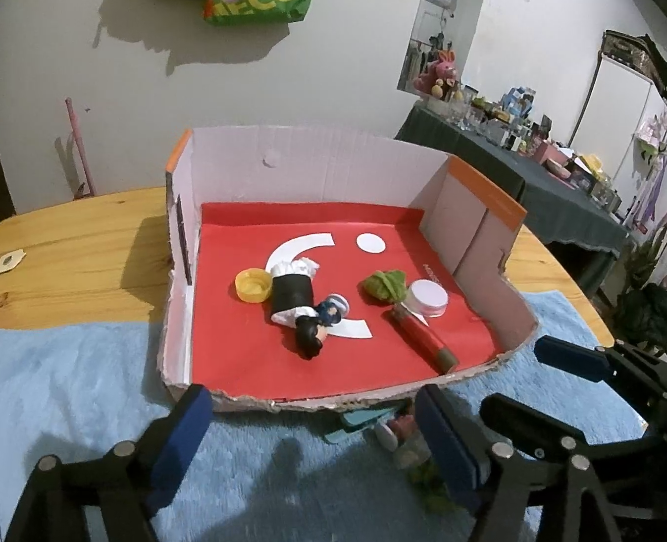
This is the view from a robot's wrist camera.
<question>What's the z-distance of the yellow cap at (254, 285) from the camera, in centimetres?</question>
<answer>24.0 centimetres</answer>
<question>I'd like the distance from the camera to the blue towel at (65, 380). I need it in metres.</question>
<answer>0.143 metres</answer>
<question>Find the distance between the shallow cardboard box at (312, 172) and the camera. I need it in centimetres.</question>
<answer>29.9 centimetres</answer>
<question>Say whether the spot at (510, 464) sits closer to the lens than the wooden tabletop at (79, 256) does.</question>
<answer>Yes</answer>
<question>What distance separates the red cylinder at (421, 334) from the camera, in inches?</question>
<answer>9.0 inches</answer>
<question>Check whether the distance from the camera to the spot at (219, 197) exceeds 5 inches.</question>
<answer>Yes</answer>
